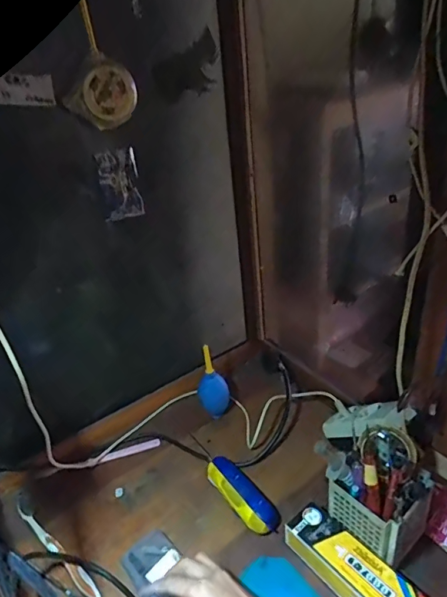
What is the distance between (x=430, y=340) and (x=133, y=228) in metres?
0.554

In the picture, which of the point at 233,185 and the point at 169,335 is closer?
the point at 233,185

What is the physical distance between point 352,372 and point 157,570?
663mm

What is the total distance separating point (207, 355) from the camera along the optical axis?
64.0cm

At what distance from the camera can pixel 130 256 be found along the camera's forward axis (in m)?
0.857

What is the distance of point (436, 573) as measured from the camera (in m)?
0.477

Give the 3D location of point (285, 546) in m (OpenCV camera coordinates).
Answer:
(0.075, 0.298, 0.520)

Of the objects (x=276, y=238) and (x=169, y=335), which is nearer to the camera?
(x=169, y=335)

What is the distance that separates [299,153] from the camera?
889mm

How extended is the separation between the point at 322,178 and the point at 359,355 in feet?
1.326

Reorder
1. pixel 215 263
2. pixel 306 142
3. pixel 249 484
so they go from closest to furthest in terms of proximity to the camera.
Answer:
pixel 249 484, pixel 215 263, pixel 306 142

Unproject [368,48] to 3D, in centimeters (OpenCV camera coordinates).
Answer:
(16.6, -28.6, 49.6)

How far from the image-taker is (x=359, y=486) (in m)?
0.467

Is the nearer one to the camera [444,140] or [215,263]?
[444,140]

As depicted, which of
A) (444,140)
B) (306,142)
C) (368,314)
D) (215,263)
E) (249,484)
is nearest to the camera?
(444,140)

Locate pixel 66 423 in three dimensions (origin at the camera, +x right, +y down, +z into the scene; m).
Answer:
(-0.265, 0.210, 0.730)

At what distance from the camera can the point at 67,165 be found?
914 millimetres

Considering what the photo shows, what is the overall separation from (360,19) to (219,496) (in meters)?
0.602

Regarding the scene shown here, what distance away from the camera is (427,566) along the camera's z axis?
1.584 ft

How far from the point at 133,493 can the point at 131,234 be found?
45.7 cm

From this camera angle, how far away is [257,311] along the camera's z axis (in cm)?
76.2

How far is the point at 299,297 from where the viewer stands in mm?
1034

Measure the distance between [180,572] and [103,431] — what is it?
294 mm
